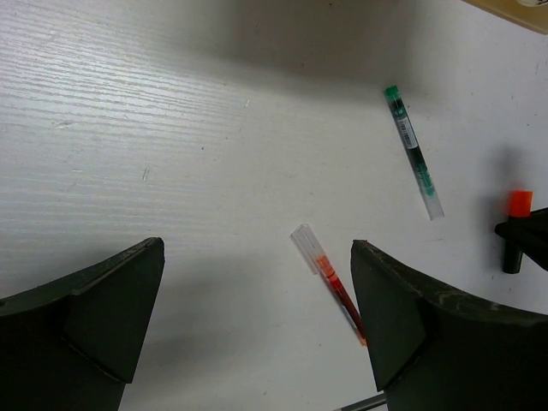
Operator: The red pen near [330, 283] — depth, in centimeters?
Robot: Maybe 28.0 centimeters.
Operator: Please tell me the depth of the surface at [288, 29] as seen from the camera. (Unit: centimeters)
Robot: I'd estimate 23.8 centimeters.
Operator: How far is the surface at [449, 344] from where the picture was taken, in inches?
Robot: Depth: 2.7 inches.
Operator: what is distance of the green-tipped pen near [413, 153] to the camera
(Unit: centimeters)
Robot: About 31.1 centimeters from the camera.
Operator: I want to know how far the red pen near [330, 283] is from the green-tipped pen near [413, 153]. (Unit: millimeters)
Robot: About 144 millimeters apart.
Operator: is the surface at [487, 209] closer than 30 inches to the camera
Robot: Yes
